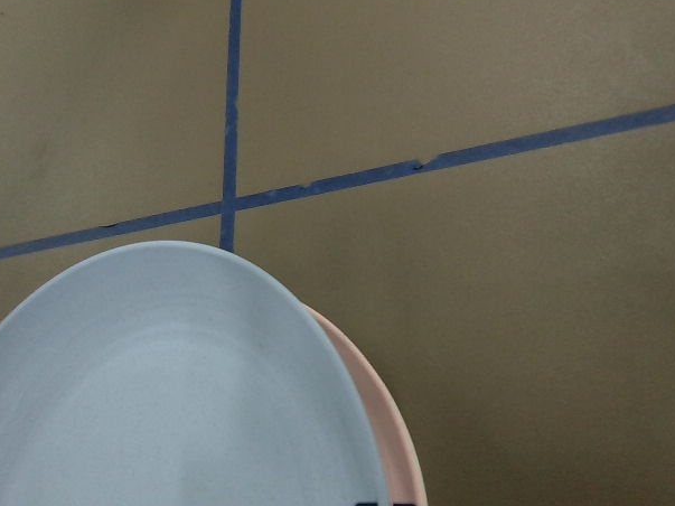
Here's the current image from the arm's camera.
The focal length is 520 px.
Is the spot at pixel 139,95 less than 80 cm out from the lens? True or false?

true

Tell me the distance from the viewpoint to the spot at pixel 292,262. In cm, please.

Approximately 31.0 cm.

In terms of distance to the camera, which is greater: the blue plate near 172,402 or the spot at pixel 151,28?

The spot at pixel 151,28 is farther.

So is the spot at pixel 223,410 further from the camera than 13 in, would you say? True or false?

false

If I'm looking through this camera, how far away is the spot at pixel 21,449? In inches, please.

About 8.7 in from the camera.

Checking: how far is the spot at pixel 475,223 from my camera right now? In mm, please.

282 mm or so.

